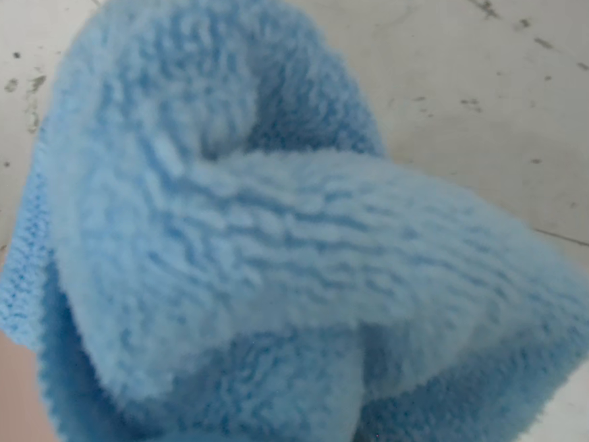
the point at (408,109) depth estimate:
5.5 in.
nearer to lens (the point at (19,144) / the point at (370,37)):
The point at (370,37).
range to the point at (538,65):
5.1 in.
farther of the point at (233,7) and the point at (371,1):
The point at (371,1).
